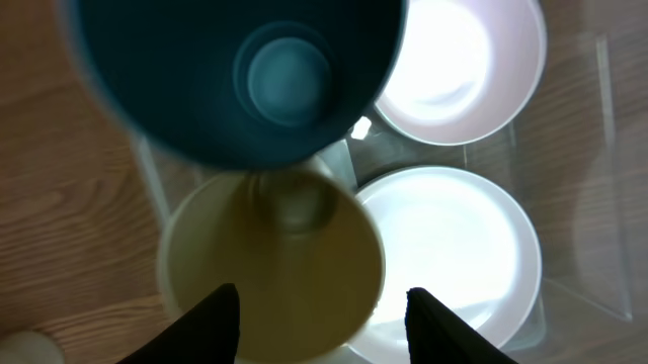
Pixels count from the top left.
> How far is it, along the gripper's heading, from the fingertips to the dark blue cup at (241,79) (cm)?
17.5 cm
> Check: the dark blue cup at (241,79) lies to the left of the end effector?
yes
